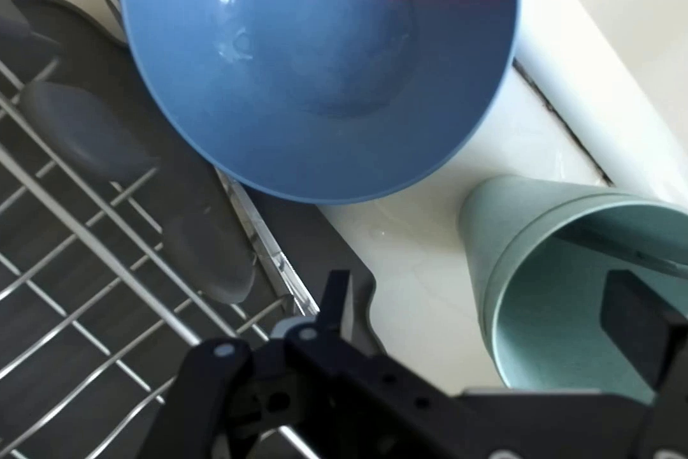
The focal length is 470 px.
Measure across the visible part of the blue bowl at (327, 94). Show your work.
True size ≈ 15.0 cm
Edge pixels: (157, 101), (490, 101)
Apparent size = 490 - 157 = 333 px
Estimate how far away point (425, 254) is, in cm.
29.9
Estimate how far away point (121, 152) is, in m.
0.166
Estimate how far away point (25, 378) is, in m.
0.263
